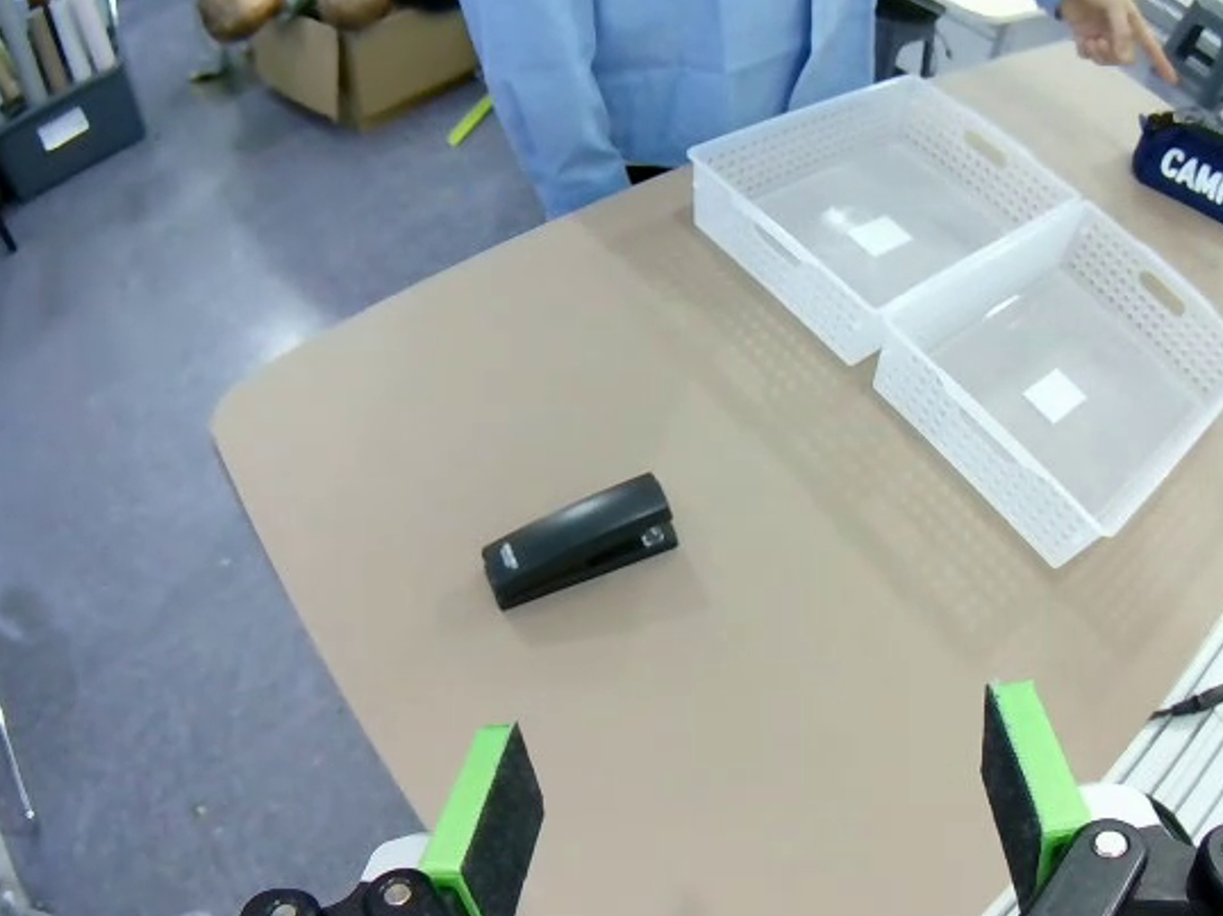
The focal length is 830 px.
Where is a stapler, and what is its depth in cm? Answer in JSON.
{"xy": [580, 537], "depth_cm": 47.7}
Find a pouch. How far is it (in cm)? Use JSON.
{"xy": [1215, 180], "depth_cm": 77.7}
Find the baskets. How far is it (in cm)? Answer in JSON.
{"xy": [976, 455], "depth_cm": 54.5}
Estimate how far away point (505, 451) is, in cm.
55.3
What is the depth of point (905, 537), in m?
0.548
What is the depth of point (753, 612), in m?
0.509
